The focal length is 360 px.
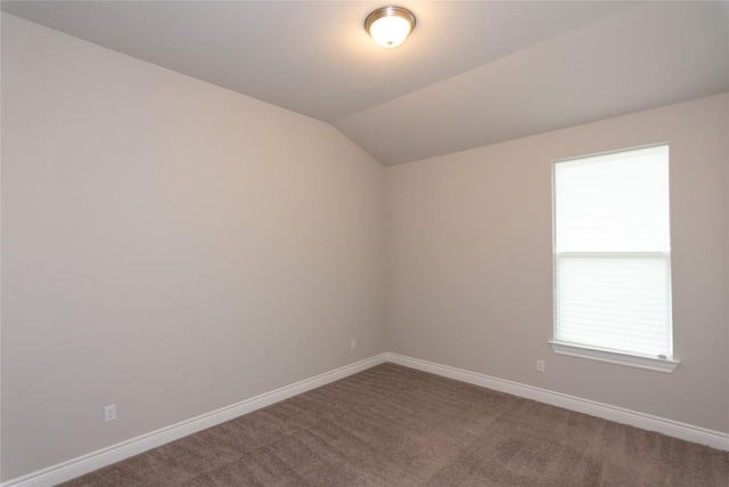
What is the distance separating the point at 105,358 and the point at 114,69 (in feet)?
6.68

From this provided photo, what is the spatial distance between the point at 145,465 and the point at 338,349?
210cm

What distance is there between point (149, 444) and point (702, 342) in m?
4.17

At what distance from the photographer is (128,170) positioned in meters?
2.62

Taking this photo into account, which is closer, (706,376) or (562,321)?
(706,376)

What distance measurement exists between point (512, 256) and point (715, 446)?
200 centimetres

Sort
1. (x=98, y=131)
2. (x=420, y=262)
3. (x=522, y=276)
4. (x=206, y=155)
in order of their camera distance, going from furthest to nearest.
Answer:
(x=420, y=262), (x=522, y=276), (x=206, y=155), (x=98, y=131)

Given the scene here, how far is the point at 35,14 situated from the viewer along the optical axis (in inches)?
85.5

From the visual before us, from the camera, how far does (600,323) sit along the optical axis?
10.4ft

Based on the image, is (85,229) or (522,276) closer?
(85,229)

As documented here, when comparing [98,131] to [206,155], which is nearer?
[98,131]

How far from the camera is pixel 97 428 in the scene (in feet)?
8.06

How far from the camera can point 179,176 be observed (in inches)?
114

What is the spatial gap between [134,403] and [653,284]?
161 inches

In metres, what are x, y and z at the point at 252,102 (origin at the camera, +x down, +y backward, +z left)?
(-1.32, -3.38, 1.05)

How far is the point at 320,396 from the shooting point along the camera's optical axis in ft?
12.0

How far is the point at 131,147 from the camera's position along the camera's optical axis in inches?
104

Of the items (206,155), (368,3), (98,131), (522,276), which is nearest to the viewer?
(368,3)

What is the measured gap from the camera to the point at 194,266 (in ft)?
9.77

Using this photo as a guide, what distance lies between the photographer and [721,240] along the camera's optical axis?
2.62 metres

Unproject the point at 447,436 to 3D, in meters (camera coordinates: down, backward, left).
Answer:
(1.52, -2.85, -0.65)

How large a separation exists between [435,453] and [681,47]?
3.20 m

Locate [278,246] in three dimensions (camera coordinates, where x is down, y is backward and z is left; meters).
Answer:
(0.03, -3.59, 0.86)
